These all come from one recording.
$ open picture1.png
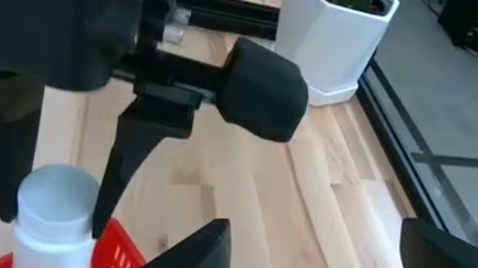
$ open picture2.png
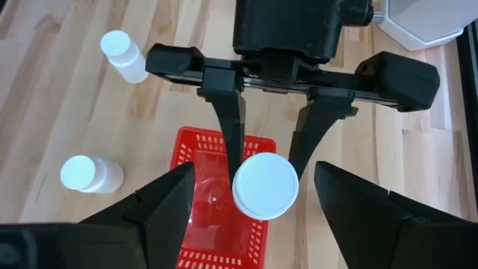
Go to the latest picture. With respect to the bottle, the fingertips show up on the right side of the frame.
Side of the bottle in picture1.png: left.
